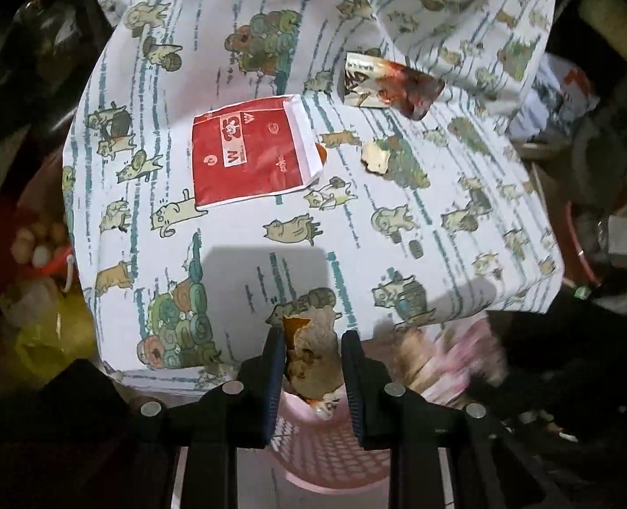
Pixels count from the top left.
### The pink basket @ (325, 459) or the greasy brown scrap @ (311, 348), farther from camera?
The pink basket lies farther out.

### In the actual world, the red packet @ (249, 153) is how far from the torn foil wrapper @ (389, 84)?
Somewhere around 18.2 cm.

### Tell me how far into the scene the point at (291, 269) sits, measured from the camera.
Somewhere near 20.8 cm.

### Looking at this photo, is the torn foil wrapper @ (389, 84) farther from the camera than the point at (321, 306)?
Yes.

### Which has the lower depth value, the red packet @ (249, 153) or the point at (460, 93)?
The red packet @ (249, 153) is closest.

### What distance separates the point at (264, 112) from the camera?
Around 24.4 cm.

